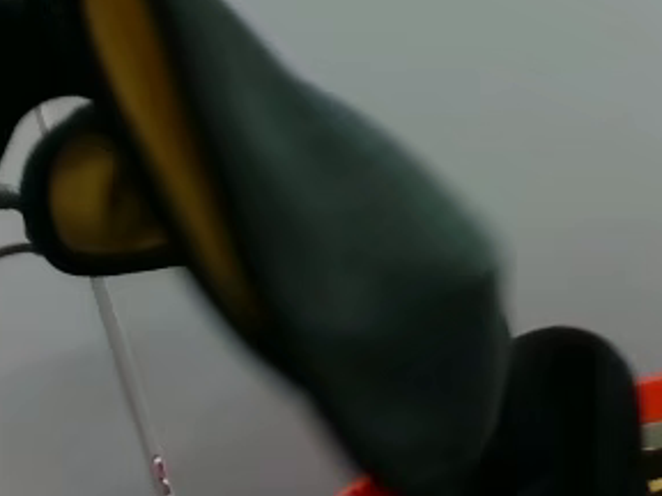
Input: How far off is the surface at column 44, row 265 from whoever took this picture (inches)? No need to be exact. Number only.
Output: 30
Input: How far back from the lens is the surface at column 541, row 159 (inches)? No need to be exact. Number only.
Output: 31
Input: In this picture, how far from the camera is the surface at column 532, row 67 (inches)? No need to be exact. Number only.
Output: 31
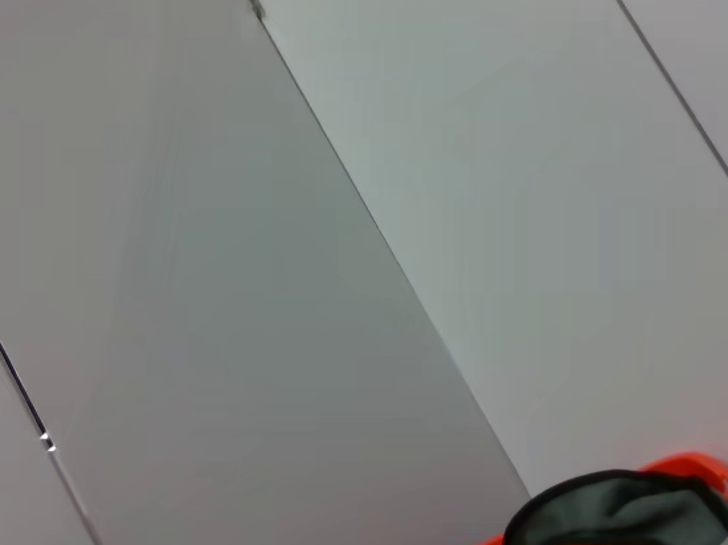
Input: How far off is the surface at column 678, row 42 from whoever took this picture (inches)? No need to be exact. Number only.
Output: 21
Input: How far back from the lens is the surface at column 84, row 340 (inches)? No need to be exact. Number only.
Output: 30
Input: In this picture, how far from the camera is the surface at column 122, row 86 (inches)? No need to be exact. Number only.
Output: 33
